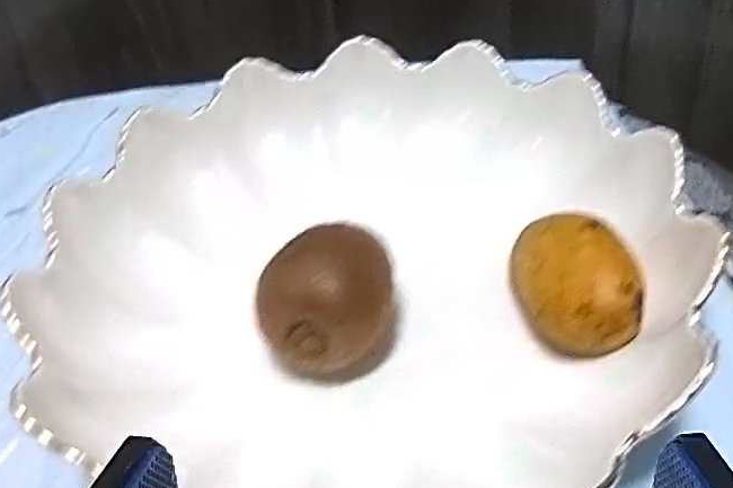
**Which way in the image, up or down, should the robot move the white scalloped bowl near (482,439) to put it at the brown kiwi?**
Up

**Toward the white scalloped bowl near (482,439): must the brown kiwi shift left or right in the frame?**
Right

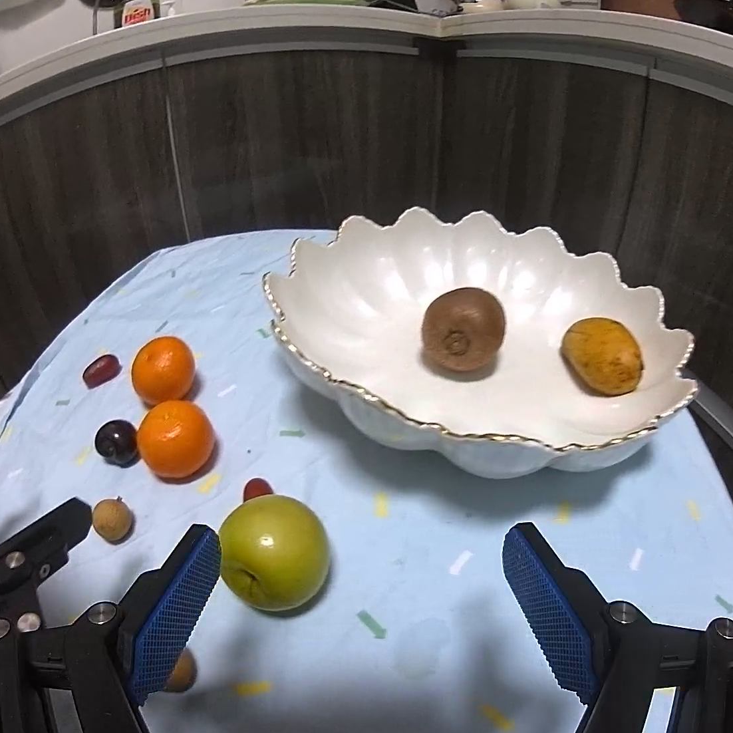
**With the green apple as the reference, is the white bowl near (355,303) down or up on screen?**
Up

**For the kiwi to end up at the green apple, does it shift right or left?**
Left

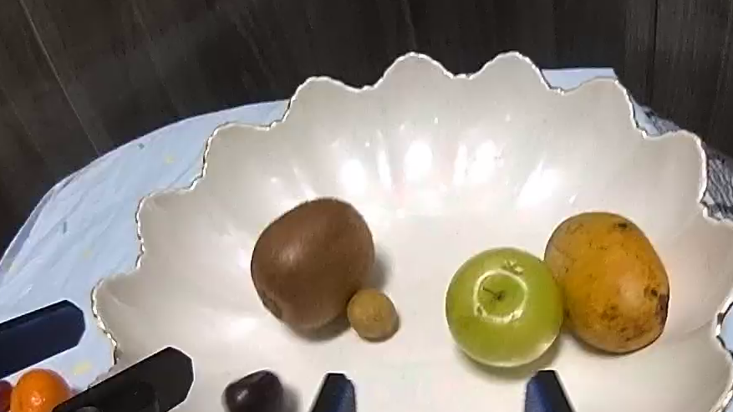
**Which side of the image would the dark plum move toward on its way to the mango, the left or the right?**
Right

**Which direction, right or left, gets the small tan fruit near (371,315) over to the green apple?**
Right

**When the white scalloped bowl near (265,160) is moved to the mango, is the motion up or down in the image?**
Down

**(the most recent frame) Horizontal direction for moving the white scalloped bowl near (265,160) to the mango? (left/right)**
Right

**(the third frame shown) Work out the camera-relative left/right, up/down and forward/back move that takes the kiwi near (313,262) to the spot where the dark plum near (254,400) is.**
2.3 cm left, 5.8 cm down, 1.7 cm back

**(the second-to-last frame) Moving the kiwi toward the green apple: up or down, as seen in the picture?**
Down

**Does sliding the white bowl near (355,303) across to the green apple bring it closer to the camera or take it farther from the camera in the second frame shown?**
Closer

